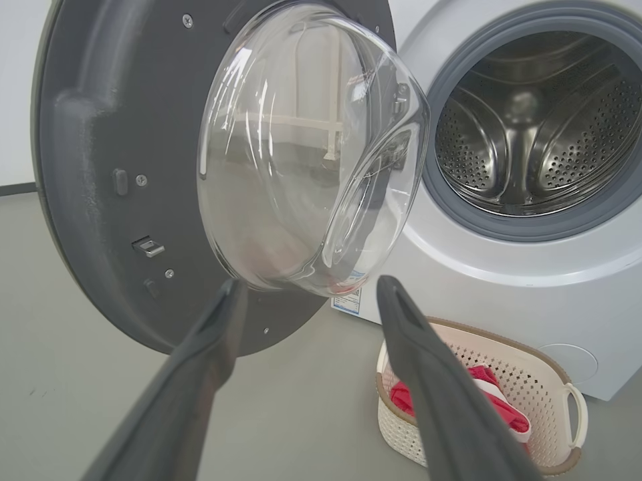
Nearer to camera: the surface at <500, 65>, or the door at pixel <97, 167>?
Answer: door at pixel <97, 167>
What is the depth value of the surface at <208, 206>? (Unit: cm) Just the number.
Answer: 22.0
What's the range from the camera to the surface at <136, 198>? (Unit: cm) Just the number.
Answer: 18.0
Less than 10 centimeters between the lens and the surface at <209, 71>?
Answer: No.
